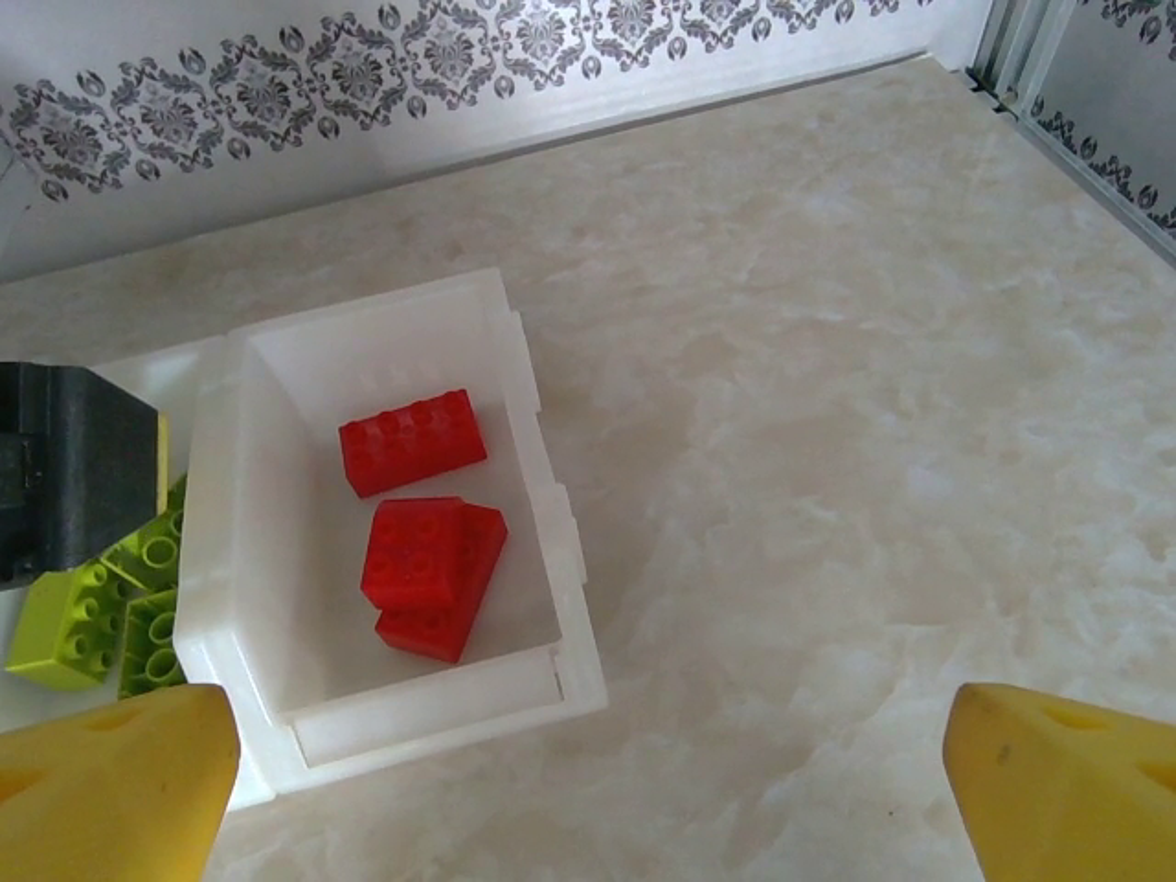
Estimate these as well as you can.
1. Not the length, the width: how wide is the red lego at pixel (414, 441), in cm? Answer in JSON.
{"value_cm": 3.5}
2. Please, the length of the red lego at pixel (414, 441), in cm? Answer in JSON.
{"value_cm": 6.3}
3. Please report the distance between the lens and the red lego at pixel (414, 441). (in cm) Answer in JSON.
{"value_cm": 33.6}
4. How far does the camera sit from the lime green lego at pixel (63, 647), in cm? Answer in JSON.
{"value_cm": 28.4}
